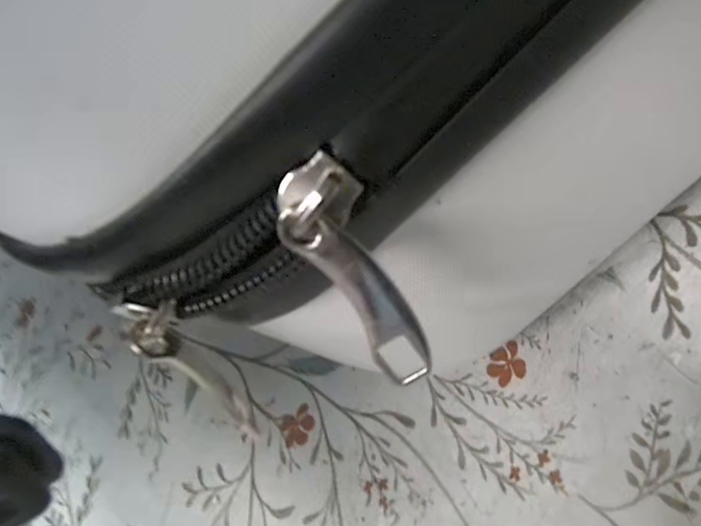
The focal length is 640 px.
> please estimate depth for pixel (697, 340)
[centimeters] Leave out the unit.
15.9
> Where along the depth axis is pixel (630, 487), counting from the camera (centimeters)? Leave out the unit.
15.9
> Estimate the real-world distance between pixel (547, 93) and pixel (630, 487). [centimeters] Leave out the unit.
10.4
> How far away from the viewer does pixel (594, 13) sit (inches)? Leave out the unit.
4.1
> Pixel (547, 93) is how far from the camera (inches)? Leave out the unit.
4.6
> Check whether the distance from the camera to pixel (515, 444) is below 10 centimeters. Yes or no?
No.
